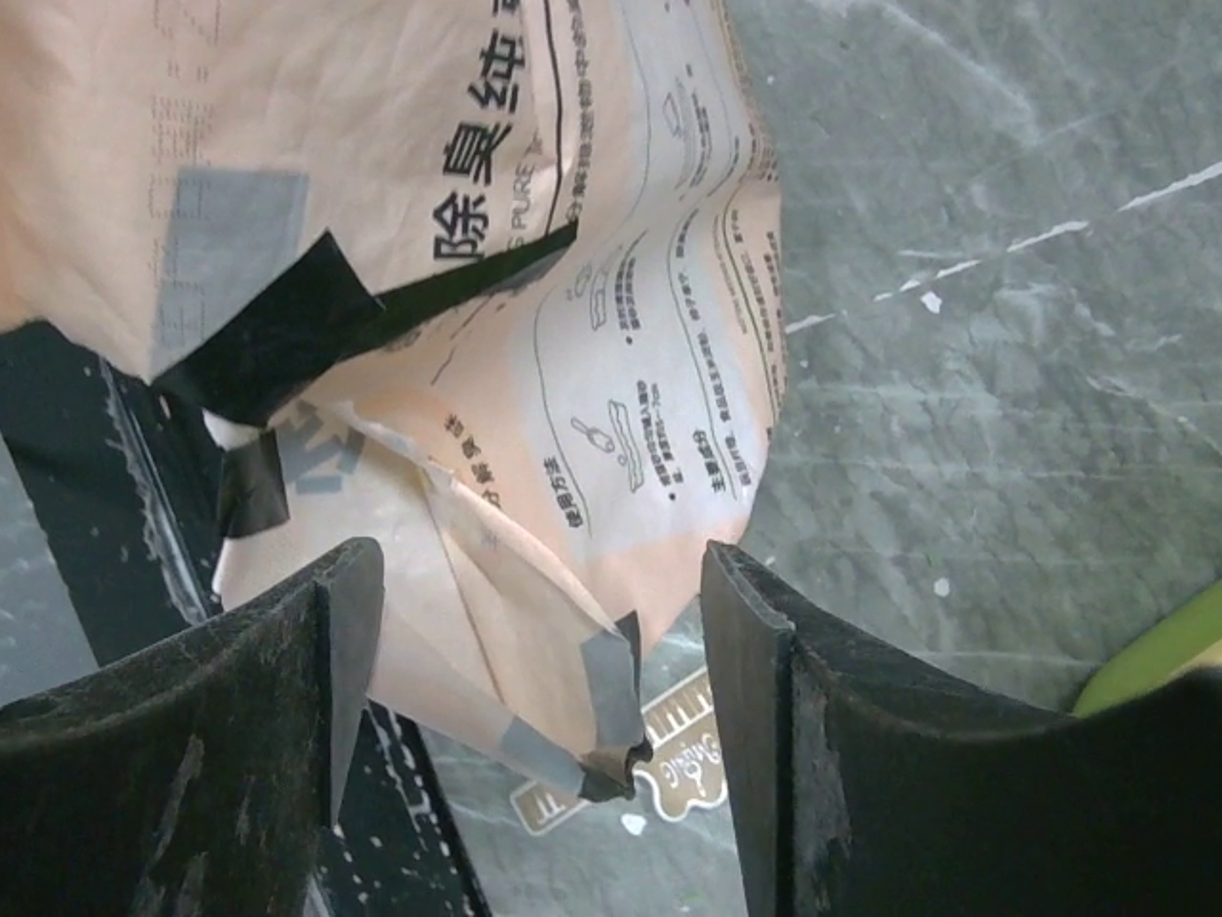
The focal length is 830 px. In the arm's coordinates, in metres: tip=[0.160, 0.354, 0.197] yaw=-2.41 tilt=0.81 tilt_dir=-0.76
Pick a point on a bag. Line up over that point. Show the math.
Bag: pixel (392, 218)
Spot straight below the gripper: (543, 554)
Error right in the picture ≈ -0.021 m
Error up in the picture ≈ 0.057 m
Picture right, in the arm's axes = (cos(yaw), sin(yaw)) = (cos(-2.41), sin(-2.41)) = (-0.744, -0.668)
Picture up, in the arm's axes = (-sin(yaw), cos(yaw)) = (0.668, -0.744)
Move = error right · picture right + error up · picture up = -0.021 · (-0.744, -0.668) + 0.057 · (0.668, -0.744) = (0.054, -0.028) m
Target = tip + move = (0.160, 0.354) + (0.054, -0.028) = (0.214, 0.326) m
Distance to move = √(0.054² + (-0.028)²) = 0.061 m
Lined up before the move (within 0.02 m)? 0.061 ≥ 0.02, so no
